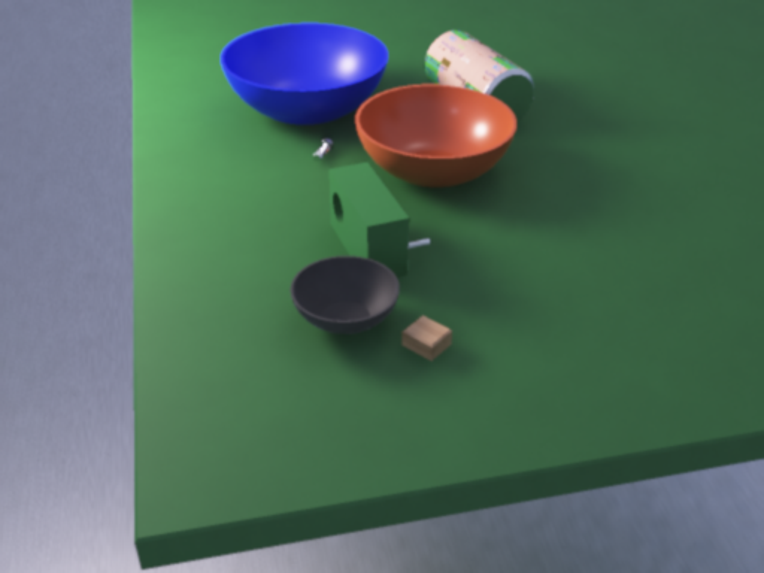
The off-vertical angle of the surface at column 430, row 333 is 89°.
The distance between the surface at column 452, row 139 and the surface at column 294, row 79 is 8.6 inches.
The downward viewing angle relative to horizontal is 37°.
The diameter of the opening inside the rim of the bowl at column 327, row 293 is 3.1 inches.
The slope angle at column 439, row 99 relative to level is 72°.
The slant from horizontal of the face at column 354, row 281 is 49°.
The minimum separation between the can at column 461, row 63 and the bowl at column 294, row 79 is 2.1 inches.
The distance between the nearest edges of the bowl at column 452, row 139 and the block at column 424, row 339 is 6.8 inches.
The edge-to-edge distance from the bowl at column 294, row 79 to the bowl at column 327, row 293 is 9.3 inches.
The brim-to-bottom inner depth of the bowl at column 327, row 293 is 1.1 inches.
